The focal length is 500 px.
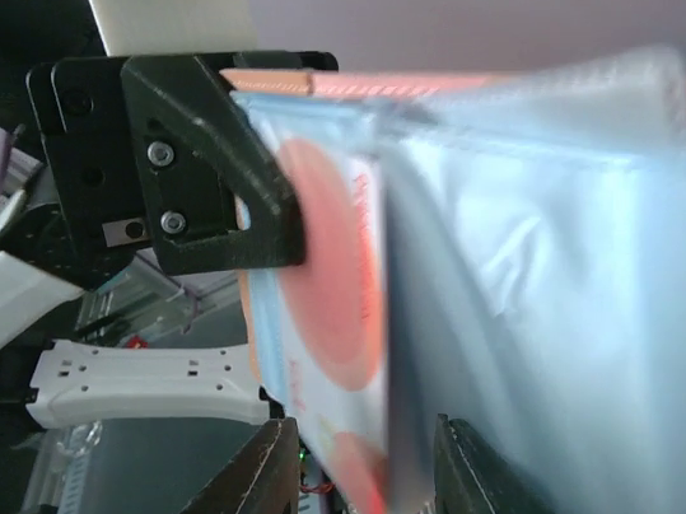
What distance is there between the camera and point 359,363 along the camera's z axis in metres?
0.09

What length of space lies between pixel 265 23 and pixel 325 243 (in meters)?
0.51

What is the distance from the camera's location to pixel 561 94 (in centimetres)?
6.2

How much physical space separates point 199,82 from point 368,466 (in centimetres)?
9.9

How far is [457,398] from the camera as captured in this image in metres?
0.09

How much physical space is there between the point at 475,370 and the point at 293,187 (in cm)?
4.9

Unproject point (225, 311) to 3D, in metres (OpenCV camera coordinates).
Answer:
(-0.177, 0.083, 0.768)

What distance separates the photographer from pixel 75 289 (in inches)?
11.61

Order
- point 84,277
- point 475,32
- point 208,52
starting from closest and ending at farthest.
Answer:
point 208,52 → point 84,277 → point 475,32

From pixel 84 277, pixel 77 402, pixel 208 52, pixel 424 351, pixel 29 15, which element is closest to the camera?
pixel 424 351

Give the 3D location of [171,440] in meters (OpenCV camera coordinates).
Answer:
(-0.229, 0.245, 0.669)

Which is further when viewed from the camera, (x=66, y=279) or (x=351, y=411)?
(x=66, y=279)

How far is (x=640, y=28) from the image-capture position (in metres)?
0.57

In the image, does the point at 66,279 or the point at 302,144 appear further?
the point at 66,279

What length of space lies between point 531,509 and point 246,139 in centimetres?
8.8

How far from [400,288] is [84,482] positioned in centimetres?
78.7

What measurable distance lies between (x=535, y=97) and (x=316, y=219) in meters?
0.04

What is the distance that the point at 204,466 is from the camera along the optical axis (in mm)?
615

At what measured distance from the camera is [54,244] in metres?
0.26

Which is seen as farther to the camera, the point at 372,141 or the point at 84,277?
the point at 84,277

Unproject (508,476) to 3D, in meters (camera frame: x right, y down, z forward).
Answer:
(0.023, 0.030, 0.067)

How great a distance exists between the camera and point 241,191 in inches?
4.30

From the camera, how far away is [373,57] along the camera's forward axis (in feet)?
1.87
